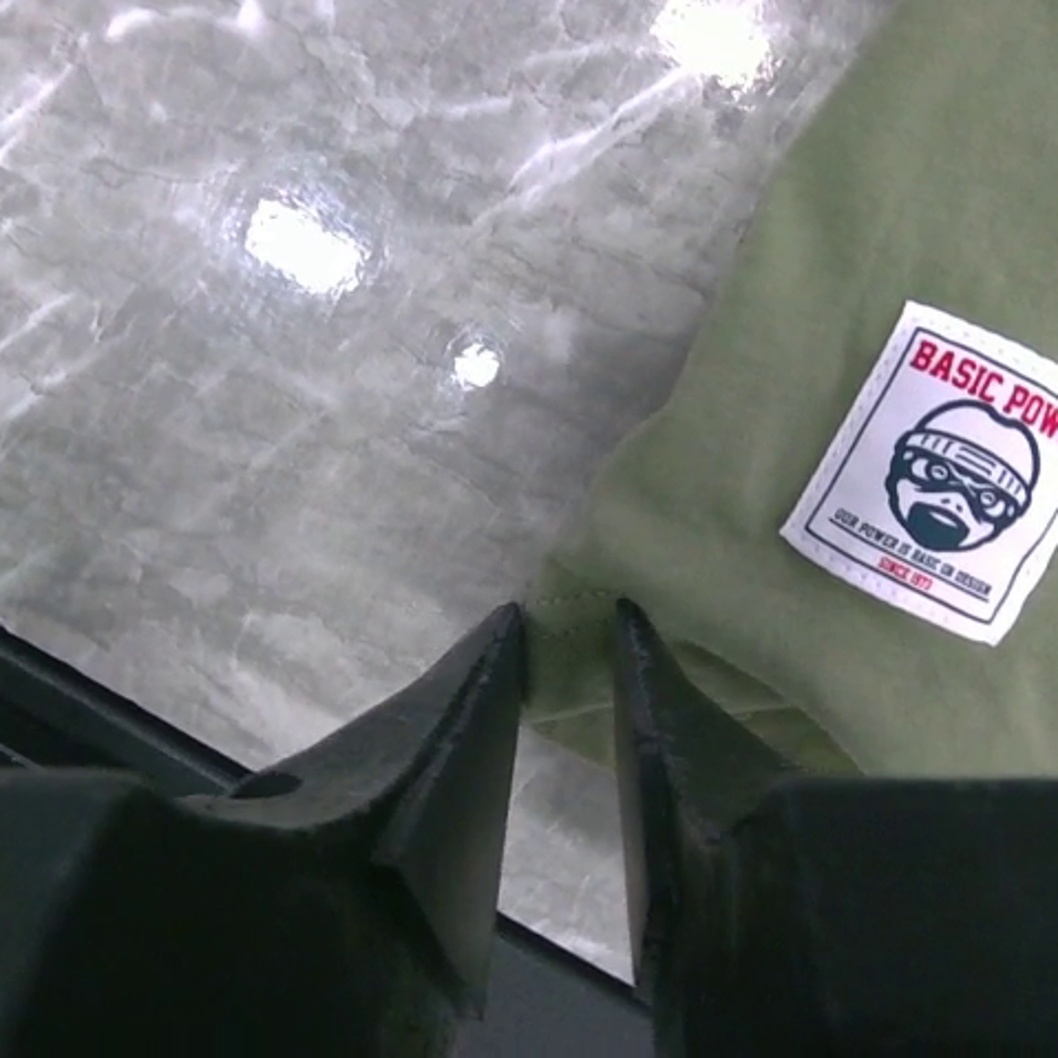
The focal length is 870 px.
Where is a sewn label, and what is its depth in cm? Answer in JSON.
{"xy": [939, 504], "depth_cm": 12.8}
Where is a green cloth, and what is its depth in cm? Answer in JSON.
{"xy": [1048, 168], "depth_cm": 12.1}
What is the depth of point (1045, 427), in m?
0.13
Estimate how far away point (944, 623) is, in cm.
13.4
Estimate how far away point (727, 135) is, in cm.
12.6
